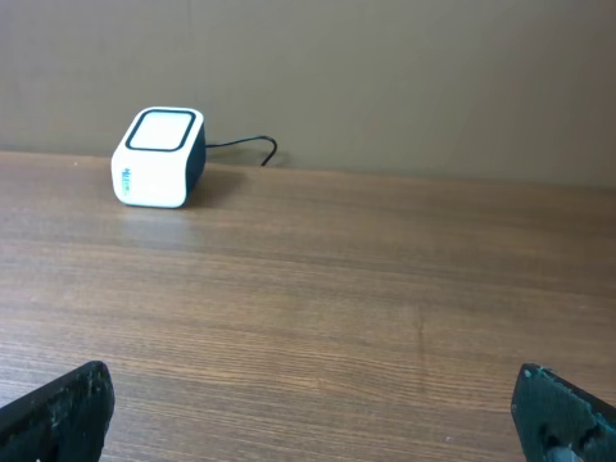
The z-distance from the camera to the surface at <566, 67> is 516 millimeters.
Out of the surface at <573, 408> and the surface at <223, 229>, closest to the camera is the surface at <573, 408>.
Relative to the surface at <17, 306>, the surface at <185, 257> is further back by 66 millimeters.
